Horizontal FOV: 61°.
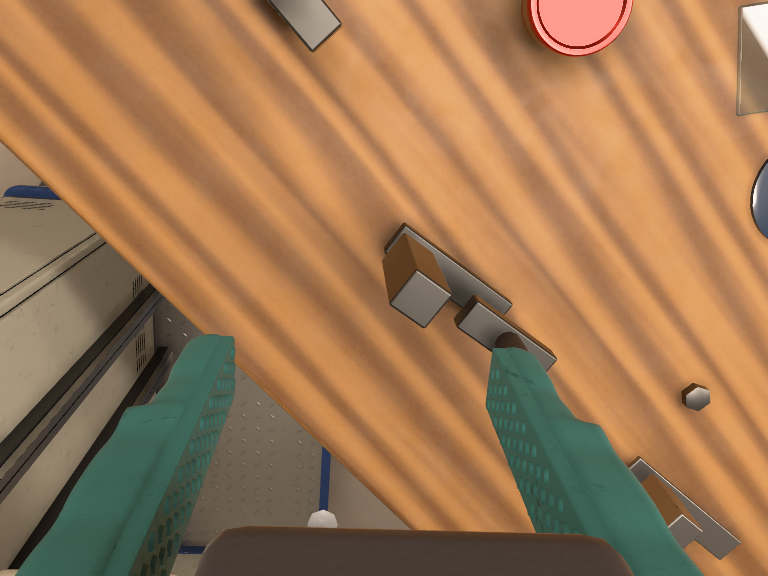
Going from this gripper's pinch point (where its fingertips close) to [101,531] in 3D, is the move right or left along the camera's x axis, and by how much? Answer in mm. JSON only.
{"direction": "left", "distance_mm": 34}

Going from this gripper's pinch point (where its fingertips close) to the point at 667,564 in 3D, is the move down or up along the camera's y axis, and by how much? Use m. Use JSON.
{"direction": "down", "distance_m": 0.018}

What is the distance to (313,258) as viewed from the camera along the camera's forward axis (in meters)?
0.559

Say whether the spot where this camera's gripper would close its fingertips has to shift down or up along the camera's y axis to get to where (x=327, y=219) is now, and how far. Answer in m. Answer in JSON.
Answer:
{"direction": "up", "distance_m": 0.079}

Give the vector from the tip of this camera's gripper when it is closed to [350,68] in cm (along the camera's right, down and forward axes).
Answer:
(-2.1, -19.3, 34.5)

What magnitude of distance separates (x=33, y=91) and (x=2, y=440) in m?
0.359

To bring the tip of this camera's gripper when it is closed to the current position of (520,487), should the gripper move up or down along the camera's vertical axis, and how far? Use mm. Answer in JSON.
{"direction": "down", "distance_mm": 20}

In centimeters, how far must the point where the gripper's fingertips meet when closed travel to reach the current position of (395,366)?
43.2

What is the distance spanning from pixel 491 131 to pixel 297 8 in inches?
7.91

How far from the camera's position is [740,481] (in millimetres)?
656

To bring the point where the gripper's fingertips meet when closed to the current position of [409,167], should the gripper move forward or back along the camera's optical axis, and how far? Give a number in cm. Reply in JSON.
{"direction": "forward", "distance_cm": 37.2}

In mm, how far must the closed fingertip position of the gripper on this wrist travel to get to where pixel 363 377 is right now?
435

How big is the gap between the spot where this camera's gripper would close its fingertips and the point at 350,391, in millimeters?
441

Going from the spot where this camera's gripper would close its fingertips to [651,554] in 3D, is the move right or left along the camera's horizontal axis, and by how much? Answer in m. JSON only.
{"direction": "right", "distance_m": 0.044}

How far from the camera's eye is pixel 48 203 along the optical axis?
1.068 meters

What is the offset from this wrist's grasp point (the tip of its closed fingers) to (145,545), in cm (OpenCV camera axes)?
(-2.8, 1.5, -7.5)

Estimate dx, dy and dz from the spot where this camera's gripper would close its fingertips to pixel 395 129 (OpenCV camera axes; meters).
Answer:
(0.015, -0.150, 0.361)

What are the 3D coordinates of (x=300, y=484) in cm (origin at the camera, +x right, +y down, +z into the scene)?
(-17.3, 40.7, 135.2)

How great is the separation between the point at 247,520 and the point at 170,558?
53.76 inches

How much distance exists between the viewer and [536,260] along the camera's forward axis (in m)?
0.570
